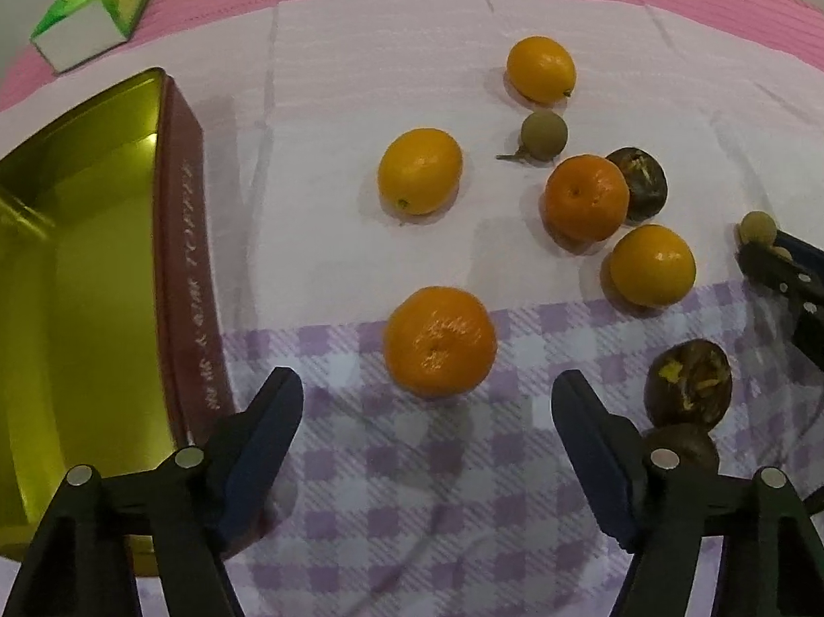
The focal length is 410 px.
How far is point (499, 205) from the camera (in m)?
0.192
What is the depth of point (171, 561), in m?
0.043
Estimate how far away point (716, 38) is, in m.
0.261
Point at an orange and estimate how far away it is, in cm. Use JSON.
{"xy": [438, 341], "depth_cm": 13.8}
